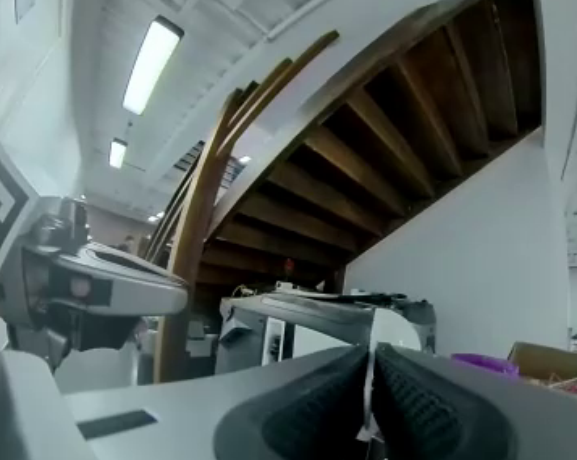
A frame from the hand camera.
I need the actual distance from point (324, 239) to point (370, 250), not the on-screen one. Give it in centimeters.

50.2cm

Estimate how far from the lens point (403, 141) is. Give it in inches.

51.9in

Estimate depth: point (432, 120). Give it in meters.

1.112m

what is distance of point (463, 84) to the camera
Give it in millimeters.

937mm

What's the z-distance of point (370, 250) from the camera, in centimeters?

207.1cm

